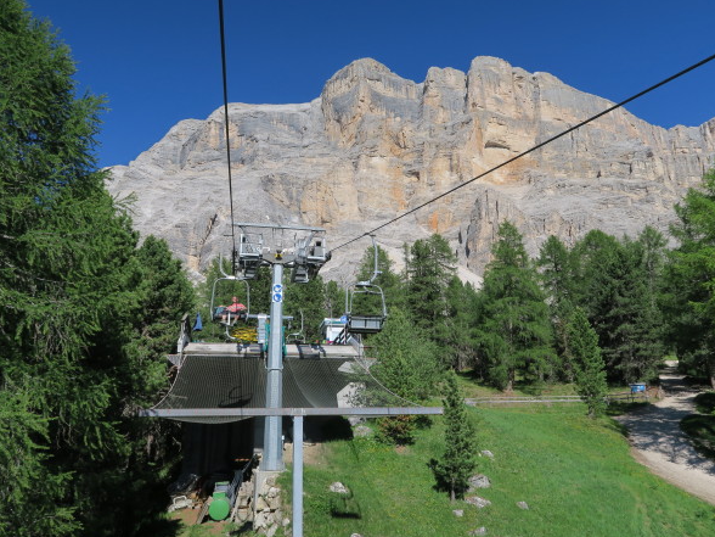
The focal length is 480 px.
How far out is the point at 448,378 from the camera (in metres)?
16.1

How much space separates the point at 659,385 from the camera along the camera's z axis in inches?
1242

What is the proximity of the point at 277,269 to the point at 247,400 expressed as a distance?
13.5 ft

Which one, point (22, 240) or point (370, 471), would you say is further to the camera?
point (370, 471)

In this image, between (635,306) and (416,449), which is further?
(635,306)

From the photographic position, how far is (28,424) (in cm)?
617

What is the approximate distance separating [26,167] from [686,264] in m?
21.9

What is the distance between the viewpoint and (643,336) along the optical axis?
33.3 meters

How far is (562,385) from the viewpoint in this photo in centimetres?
3389

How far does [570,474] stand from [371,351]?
10778 mm

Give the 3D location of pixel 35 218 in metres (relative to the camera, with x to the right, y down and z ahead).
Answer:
(-4.90, -0.76, 7.44)

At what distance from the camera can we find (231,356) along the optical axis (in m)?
19.4

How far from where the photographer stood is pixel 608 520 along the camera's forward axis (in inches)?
555

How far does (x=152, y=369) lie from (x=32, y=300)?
771cm

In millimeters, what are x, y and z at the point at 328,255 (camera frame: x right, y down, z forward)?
(-840, -388, 14202)

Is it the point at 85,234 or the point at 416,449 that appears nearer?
the point at 85,234

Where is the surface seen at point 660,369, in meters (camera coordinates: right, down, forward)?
(26.20, 8.73, 40.78)

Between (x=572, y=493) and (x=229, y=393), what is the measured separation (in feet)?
38.4

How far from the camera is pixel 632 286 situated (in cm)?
3563

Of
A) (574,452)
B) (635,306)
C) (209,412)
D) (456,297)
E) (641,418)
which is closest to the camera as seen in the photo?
(209,412)

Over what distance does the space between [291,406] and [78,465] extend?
6.88 metres

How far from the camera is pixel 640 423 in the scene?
24674 mm

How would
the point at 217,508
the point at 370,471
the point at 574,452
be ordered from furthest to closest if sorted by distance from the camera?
1. the point at 574,452
2. the point at 370,471
3. the point at 217,508
